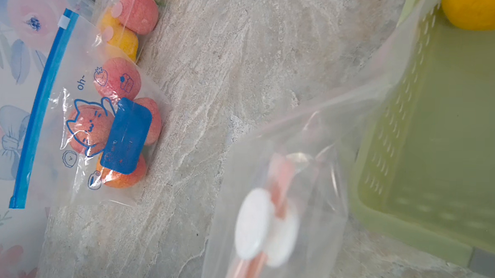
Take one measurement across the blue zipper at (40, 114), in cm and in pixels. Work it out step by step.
Actual span ≈ 23.2 cm
Endpoints: (14, 208), (69, 10)
Span in the image = √((69 − 14)² + (208 − 10)²) = 205 px
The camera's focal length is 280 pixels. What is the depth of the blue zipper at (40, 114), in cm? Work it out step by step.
Depth = focal length × actual span / span in the image = 280 × 23.2 / 205 = 31.7 cm
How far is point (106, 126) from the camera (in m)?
0.368
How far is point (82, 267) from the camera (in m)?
0.474
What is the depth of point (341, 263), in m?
0.254
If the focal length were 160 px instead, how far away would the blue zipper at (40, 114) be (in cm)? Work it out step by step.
Depth = focal length × actual span / span in the image = 160 × 23.2 / 205 = 18.1 cm
